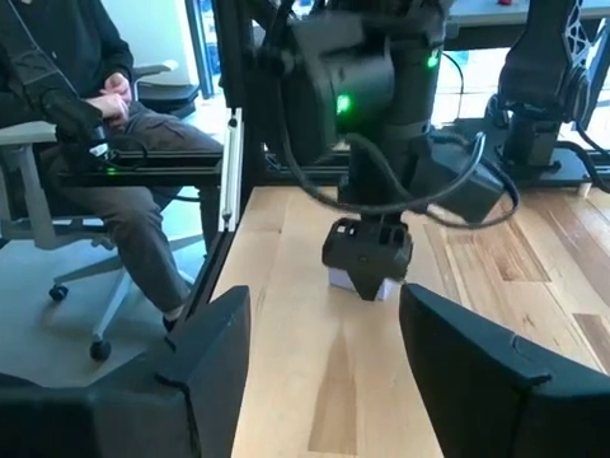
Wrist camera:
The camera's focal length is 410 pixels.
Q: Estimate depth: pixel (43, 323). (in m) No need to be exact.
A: ~1.52 m
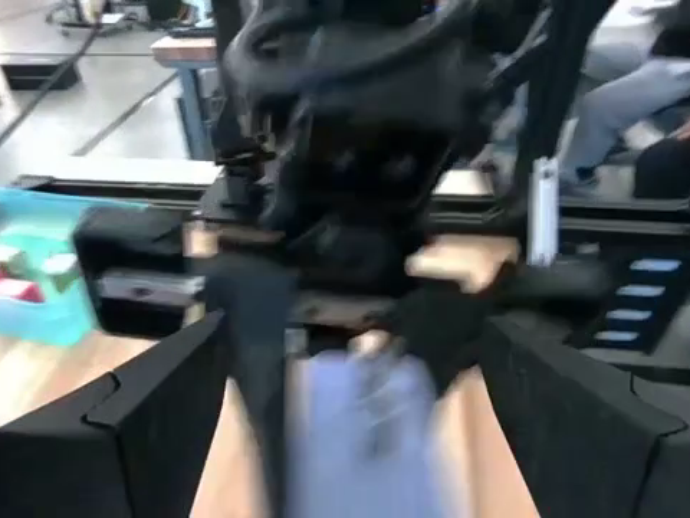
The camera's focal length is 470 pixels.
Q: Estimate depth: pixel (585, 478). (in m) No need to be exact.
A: ~0.07 m
